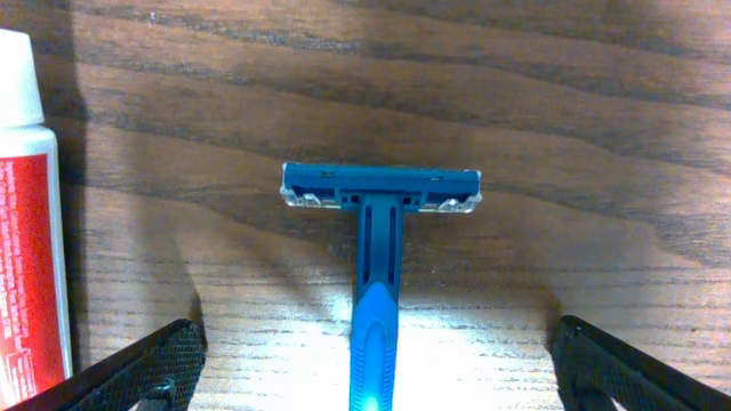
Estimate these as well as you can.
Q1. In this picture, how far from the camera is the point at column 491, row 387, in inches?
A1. 4 in

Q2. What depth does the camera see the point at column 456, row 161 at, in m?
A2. 0.09 m

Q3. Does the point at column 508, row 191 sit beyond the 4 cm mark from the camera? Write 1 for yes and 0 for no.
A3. 1

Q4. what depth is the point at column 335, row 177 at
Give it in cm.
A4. 8 cm

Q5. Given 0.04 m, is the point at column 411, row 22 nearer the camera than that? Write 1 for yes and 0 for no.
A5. 0

